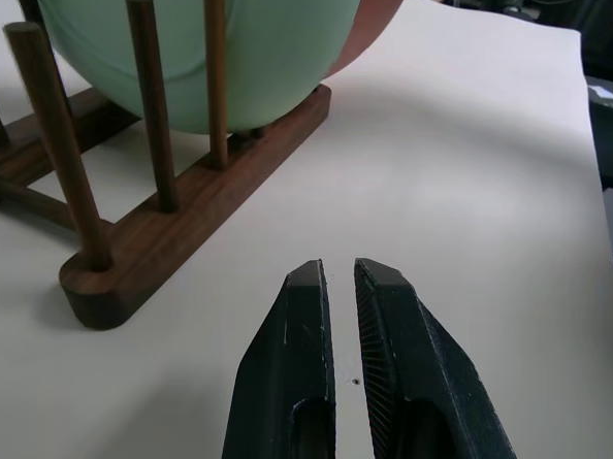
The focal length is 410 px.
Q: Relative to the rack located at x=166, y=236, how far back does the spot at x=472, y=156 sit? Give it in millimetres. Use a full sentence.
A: With the rack located at x=166, y=236 set to zero depth, the spot at x=472, y=156 sits at 113 millimetres.
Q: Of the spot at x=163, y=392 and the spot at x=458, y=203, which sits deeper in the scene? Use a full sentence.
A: Measured from the camera, the farther of the spot at x=163, y=392 and the spot at x=458, y=203 is the spot at x=458, y=203.
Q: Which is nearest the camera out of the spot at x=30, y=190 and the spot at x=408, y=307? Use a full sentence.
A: Of the spot at x=30, y=190 and the spot at x=408, y=307, the camera is closer to the spot at x=408, y=307.
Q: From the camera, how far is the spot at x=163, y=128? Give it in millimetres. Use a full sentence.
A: The spot at x=163, y=128 appears at a camera distance of 144 millimetres.
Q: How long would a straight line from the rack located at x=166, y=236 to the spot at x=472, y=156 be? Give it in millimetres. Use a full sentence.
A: The segment joining the rack located at x=166, y=236 and the spot at x=472, y=156 has a length of 205 millimetres.
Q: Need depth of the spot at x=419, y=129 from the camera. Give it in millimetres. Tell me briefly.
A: The depth of the spot at x=419, y=129 is 288 millimetres.
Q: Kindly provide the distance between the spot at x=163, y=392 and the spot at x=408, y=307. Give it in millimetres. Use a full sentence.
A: In the real scene, the spot at x=163, y=392 and the spot at x=408, y=307 are separated by 93 millimetres, point to point.
